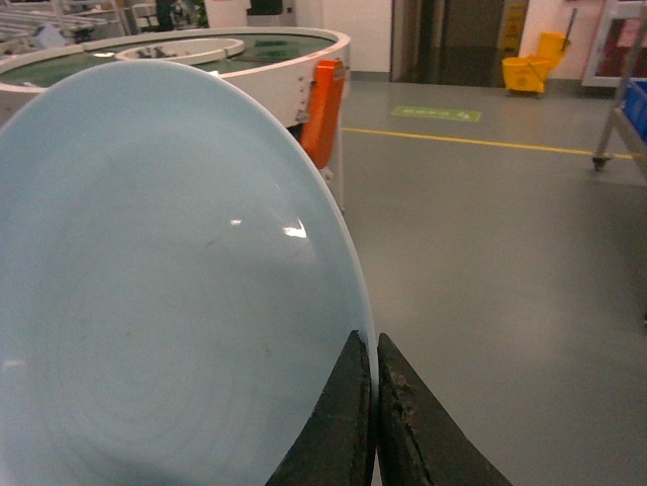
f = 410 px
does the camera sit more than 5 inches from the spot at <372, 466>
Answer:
no
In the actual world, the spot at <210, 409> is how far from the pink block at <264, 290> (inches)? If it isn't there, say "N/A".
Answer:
N/A
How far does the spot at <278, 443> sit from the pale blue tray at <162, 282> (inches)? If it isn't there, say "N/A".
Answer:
That's roughly 2.5 inches.
